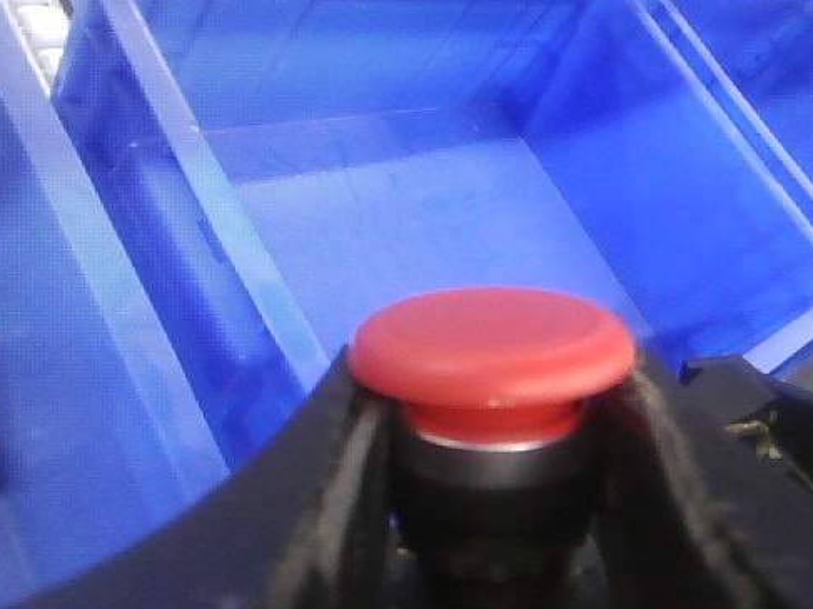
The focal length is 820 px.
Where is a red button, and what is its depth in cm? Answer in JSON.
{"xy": [486, 362], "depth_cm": 10.3}
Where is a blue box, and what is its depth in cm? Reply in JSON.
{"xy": [100, 437], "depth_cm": 28.7}
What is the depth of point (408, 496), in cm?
10.9
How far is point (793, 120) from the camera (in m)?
1.07
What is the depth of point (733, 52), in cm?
101.2
